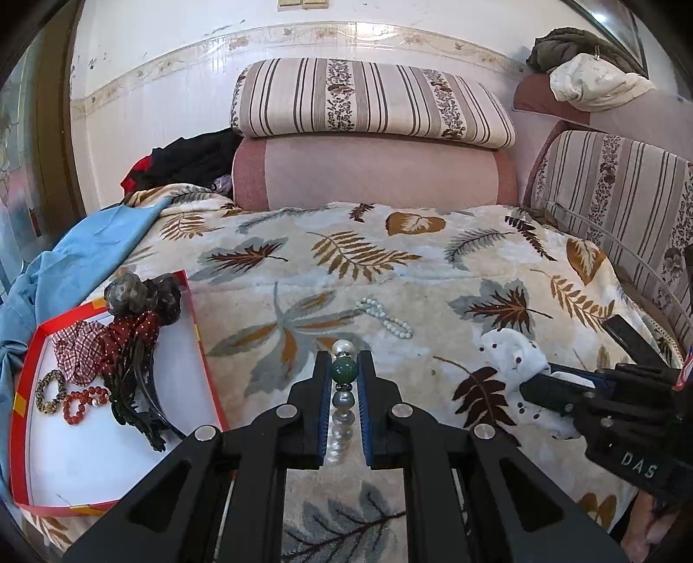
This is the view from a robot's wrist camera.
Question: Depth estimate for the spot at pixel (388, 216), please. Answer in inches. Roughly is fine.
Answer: approximately 20 in

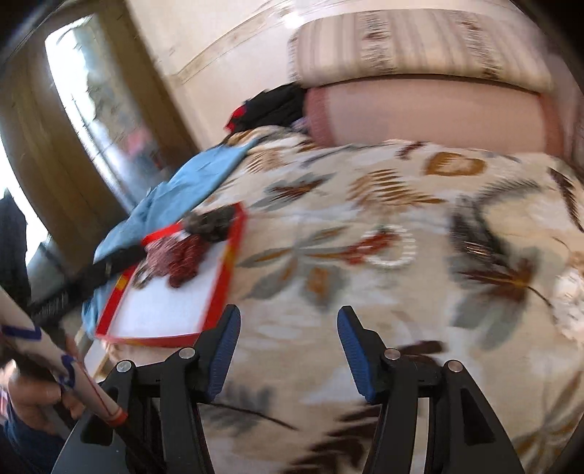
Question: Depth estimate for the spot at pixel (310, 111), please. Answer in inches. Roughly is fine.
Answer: approximately 23 in

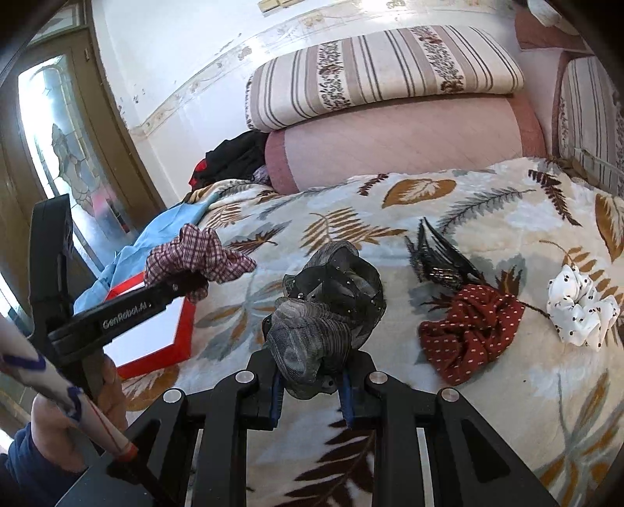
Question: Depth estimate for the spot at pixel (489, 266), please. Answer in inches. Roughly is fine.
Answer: approximately 8 in

